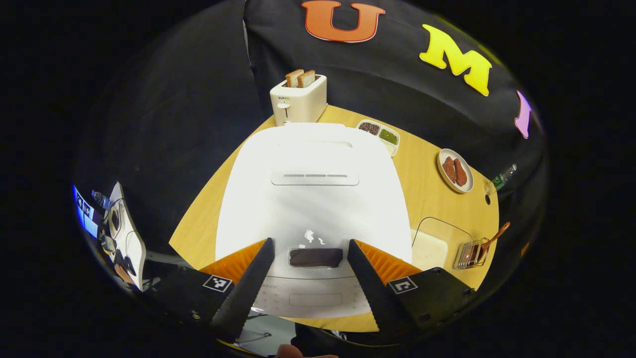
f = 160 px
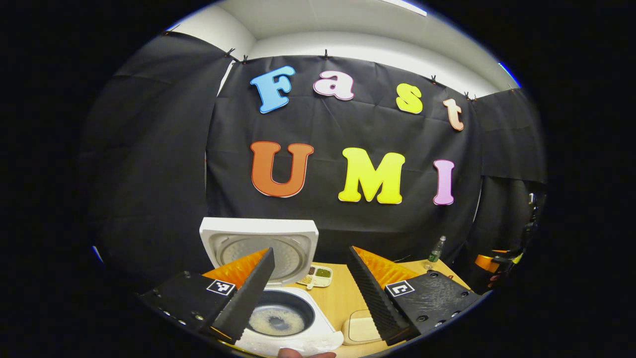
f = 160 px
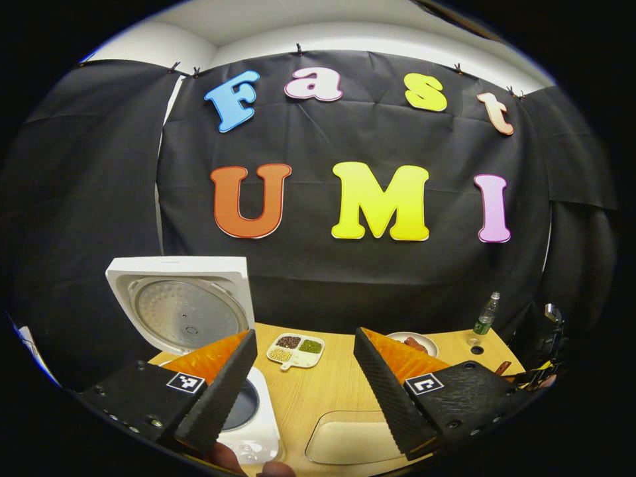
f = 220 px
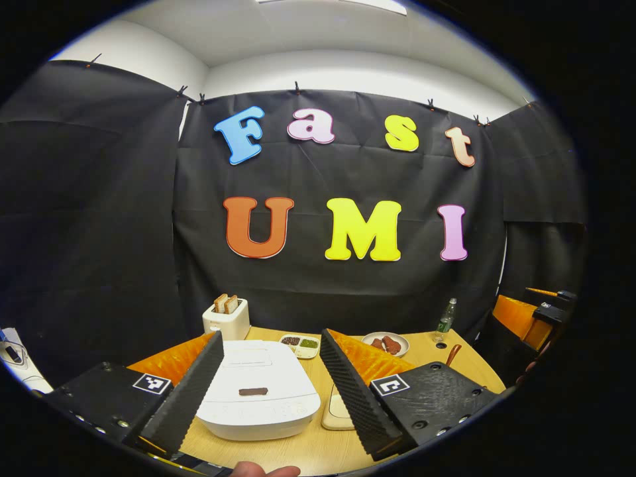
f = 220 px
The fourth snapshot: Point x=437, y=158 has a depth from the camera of 885mm.
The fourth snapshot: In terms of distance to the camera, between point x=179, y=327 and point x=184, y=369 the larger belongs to point x=179, y=327.
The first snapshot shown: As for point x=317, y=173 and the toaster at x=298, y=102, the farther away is the toaster at x=298, y=102.
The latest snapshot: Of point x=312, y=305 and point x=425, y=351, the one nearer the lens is point x=425, y=351.
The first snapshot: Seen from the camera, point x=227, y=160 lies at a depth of 398mm.
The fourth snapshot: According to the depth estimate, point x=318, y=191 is 912mm from the camera.
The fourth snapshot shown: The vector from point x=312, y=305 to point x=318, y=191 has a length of 563mm.
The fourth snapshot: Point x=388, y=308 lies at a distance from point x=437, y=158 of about 861mm.
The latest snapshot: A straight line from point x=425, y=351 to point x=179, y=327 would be 1099mm long.
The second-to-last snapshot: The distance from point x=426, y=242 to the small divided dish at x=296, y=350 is 589mm.
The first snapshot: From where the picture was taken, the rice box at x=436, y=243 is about 282mm away.
